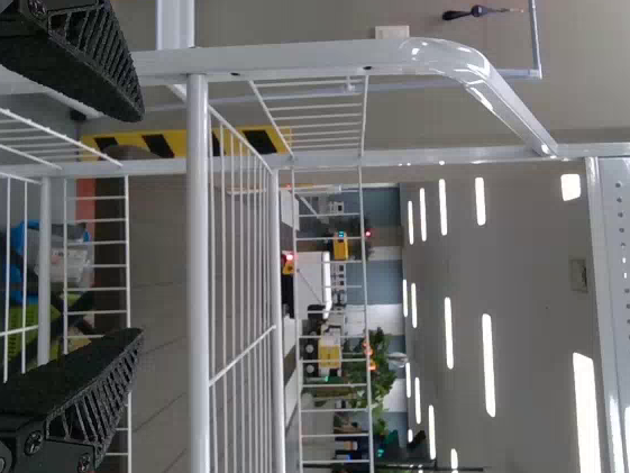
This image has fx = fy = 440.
How far does the surface at (537,93) sit from the surface at (567,44)? Give it in centimetres. Leave out the unit.
Answer:
20
What depth does the camera see the surface at (533,110) at? Give it in centimetres. Leave out the unit.
Answer:
145
Checking: how far is the surface at (615,123) from my camera right now? Give it in centimetres. Leave out the unit.
Answer:
142
How far does the surface at (537,93) lie from the point of view of this shot? Give it in centimetres. Leave out the unit.
Answer:
146
